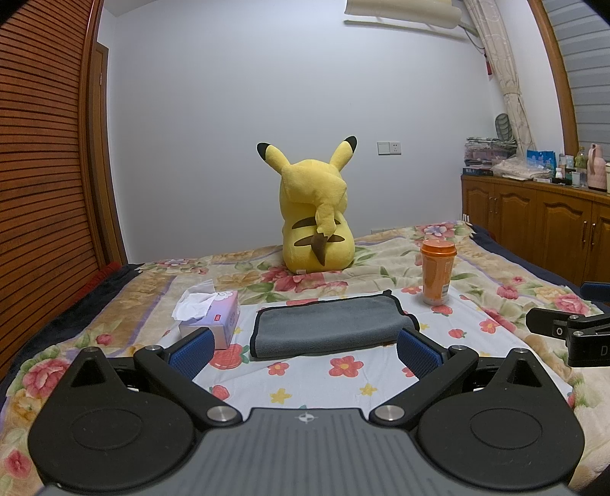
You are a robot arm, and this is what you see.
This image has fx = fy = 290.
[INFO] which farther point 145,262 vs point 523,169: Point 145,262.
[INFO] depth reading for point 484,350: 0.40 m.
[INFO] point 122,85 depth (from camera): 1.42 m.
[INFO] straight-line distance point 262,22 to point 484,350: 2.16 m.
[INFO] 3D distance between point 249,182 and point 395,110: 1.12 m.
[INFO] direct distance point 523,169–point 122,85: 2.72 m.
